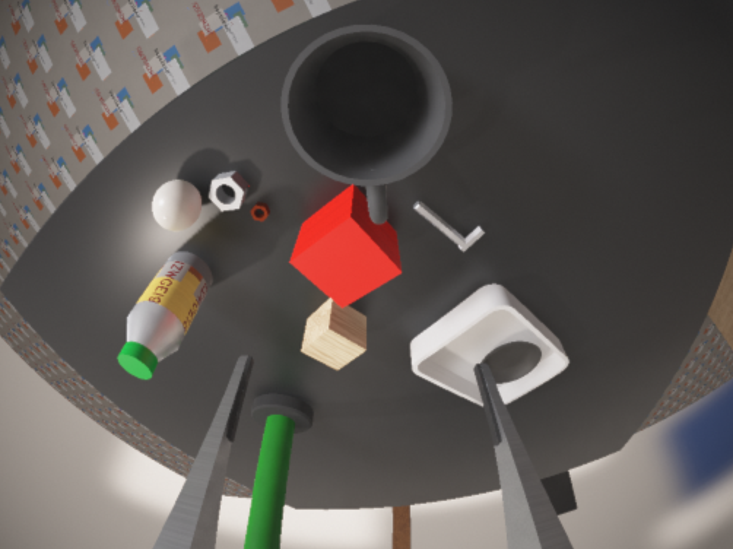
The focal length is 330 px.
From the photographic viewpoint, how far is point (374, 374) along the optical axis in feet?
1.227

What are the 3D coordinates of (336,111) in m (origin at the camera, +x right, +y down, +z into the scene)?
(-0.018, -0.106, 0.195)

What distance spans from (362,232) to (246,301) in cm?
16.6

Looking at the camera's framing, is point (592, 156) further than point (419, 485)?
No

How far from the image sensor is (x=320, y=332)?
10.80 inches

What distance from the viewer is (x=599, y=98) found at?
0.178 m

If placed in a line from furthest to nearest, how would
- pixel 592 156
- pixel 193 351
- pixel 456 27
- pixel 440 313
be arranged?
1. pixel 193 351
2. pixel 440 313
3. pixel 592 156
4. pixel 456 27

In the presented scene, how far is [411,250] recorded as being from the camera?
267 millimetres

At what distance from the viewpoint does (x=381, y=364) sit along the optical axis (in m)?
0.361

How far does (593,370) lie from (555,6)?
0.449 m

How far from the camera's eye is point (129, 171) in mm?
216

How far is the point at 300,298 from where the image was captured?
11.84 inches

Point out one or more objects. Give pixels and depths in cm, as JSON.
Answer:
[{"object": "nut", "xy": [263, 208], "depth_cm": 23.5}, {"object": "mug", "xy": [367, 108], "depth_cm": 19.4}, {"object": "cube", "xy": [346, 248], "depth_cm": 20.4}, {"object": "ball", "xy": [177, 205], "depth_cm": 20.1}, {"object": "bottle", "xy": [164, 313], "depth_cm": 21.3}, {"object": "hex key", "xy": [447, 227], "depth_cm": 24.6}]

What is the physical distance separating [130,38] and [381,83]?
1.261 m

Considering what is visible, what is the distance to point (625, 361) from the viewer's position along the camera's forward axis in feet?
1.245

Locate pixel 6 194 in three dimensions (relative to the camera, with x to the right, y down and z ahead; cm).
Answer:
(-213.1, -49.7, 104.2)

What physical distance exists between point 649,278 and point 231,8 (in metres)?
1.234

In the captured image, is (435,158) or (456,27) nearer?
(456,27)
